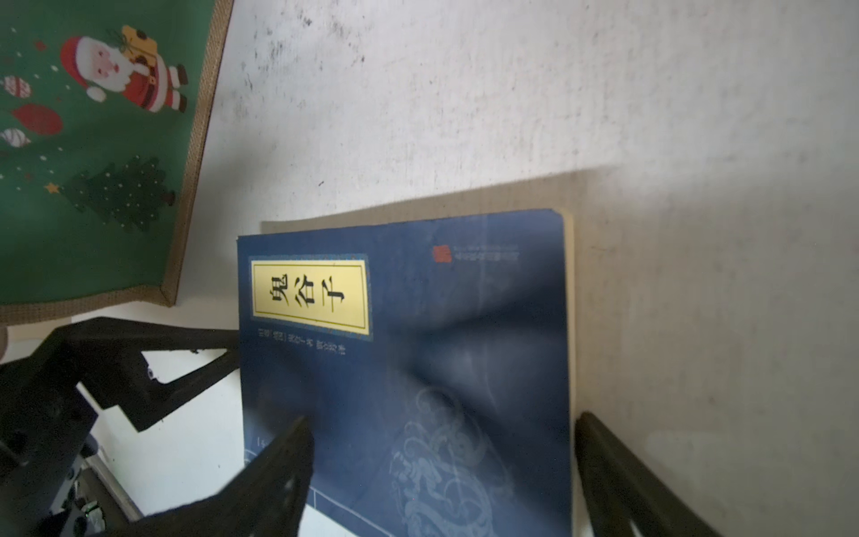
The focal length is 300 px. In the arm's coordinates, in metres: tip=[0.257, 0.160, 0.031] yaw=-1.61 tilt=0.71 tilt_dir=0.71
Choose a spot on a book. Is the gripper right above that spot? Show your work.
Book: pixel (407, 327)
Going straight down, the gripper lands at: (467, 408)
Offset right in the image ~ -0.026 m
Offset up in the image ~ 0.027 m
Image right, in the arm's axes = (cos(yaw), sin(yaw)) = (cos(-1.61), sin(-1.61)) = (-0.039, -0.999)
Image up, in the arm's axes = (-sin(yaw), cos(yaw)) = (0.999, -0.039)
Move = offset right * image right + offset up * image up = -0.026 * (-0.039, -0.999) + 0.027 * (0.999, -0.039) = (0.028, 0.025) m
Goal = tip + move = (0.257, 0.160) + (0.028, 0.025) = (0.285, 0.185) m
Distance to move = sqrt(0.028**2 + 0.025**2) = 0.038 m
Lined up (within 0.02 m)? 0.038 >= 0.02, so no
